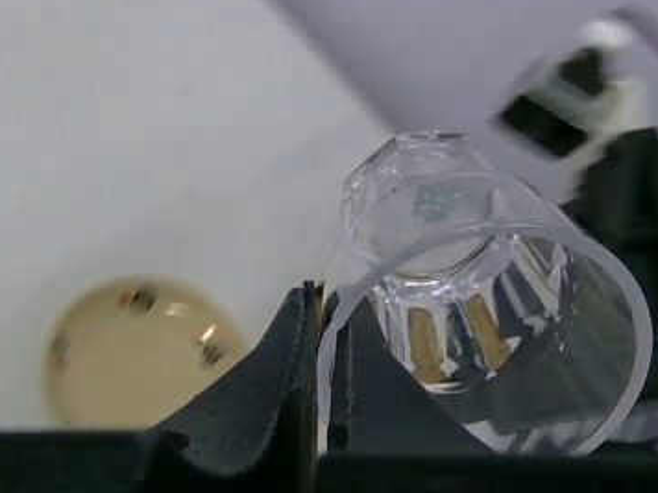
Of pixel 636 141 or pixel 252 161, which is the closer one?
pixel 636 141

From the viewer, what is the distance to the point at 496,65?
75.8 cm

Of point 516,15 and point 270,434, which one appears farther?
point 516,15

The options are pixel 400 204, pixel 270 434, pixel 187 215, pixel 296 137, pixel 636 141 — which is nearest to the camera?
pixel 270 434

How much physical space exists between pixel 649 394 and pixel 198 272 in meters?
0.427

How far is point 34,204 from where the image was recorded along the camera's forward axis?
57.8 centimetres

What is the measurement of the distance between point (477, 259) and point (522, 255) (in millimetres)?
11

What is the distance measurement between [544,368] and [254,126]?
599mm

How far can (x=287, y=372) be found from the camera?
9.9 cm

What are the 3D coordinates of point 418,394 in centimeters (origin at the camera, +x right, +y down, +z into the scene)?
(1.1, 1.9, 9.2)

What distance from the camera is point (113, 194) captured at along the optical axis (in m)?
0.615

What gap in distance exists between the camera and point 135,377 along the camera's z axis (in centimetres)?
54.1

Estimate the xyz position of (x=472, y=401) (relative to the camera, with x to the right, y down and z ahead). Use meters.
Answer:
(0.033, 0.036, 0.168)

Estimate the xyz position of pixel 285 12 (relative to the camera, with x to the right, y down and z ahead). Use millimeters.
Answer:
(-54, -293, 895)

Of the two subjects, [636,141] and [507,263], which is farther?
[636,141]

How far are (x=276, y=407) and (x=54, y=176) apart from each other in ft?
1.840

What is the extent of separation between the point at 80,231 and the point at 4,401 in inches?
5.78

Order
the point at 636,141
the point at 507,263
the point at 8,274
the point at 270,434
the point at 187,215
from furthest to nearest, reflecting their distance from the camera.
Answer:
the point at 187,215 > the point at 8,274 > the point at 636,141 > the point at 507,263 > the point at 270,434

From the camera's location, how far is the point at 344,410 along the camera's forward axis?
0.086m

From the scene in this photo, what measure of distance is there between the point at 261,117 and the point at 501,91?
25.9 cm

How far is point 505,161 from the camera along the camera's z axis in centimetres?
80.3

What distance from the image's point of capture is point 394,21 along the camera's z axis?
2.656ft

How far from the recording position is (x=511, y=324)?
0.570ft
